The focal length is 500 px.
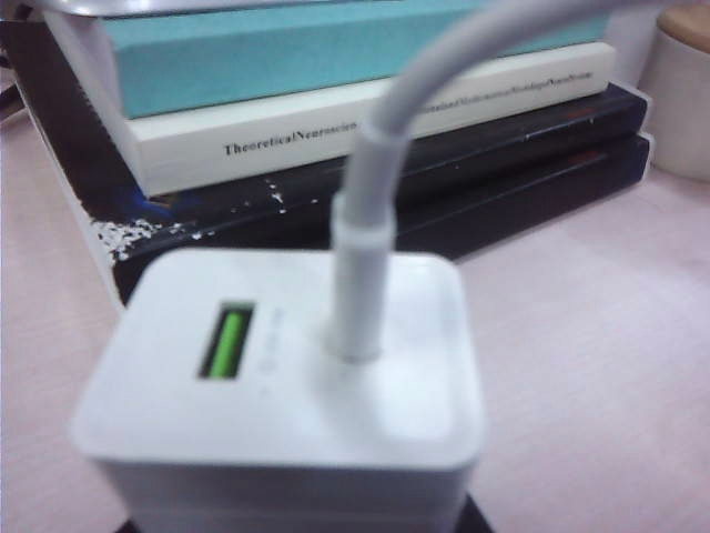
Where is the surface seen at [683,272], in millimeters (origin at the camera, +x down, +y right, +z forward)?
(2, 156, 247)

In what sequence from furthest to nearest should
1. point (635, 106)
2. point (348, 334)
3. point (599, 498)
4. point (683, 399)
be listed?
point (635, 106), point (683, 399), point (599, 498), point (348, 334)

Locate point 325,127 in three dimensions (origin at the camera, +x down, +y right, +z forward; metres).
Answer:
(-0.053, -0.015, 0.191)

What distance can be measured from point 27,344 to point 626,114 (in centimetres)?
30.8

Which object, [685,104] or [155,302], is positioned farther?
[685,104]

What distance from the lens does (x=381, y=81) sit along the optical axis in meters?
0.204

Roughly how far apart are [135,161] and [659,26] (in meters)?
0.303

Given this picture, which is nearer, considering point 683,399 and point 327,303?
point 327,303

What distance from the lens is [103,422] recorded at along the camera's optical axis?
6.4cm

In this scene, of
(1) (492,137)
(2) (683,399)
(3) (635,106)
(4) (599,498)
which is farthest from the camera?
(3) (635,106)

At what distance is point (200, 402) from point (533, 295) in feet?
0.604

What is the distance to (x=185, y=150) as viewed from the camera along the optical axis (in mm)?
166

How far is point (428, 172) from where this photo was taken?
0.715 feet

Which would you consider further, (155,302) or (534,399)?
(534,399)

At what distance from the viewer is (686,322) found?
221 millimetres

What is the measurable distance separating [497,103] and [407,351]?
20.7 centimetres

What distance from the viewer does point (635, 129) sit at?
0.974 feet

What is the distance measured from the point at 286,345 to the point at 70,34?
179 millimetres

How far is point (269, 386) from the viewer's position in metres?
0.067

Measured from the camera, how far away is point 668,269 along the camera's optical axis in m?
0.247

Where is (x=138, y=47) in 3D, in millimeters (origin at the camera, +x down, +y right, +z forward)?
(-65, -67, 150)

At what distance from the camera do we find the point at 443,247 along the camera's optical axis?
0.231m

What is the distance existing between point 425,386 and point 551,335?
153mm
